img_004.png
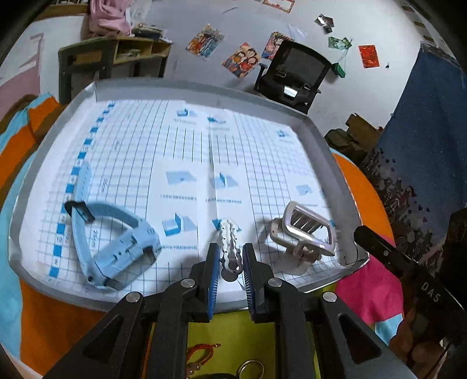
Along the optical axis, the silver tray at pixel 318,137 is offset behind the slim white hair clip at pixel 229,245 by 0.110 meters.
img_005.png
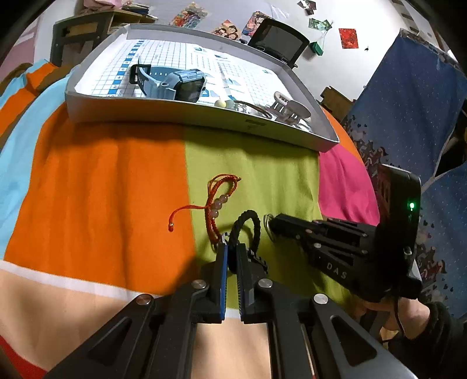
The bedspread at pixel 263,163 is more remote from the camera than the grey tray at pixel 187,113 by 0.066 meters.
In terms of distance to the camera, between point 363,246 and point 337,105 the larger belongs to point 337,105.
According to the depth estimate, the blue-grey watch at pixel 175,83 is 0.118 meters from the camera.
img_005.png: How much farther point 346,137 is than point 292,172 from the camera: 0.176 meters.
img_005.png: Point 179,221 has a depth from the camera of 0.136 meters.
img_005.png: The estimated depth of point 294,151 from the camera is 0.232 meters.
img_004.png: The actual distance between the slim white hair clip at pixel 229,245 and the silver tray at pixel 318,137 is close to 0.224 meters.
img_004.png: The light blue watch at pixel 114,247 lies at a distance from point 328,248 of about 0.160 meters.
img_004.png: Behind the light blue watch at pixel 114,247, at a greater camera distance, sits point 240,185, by 0.097 meters.
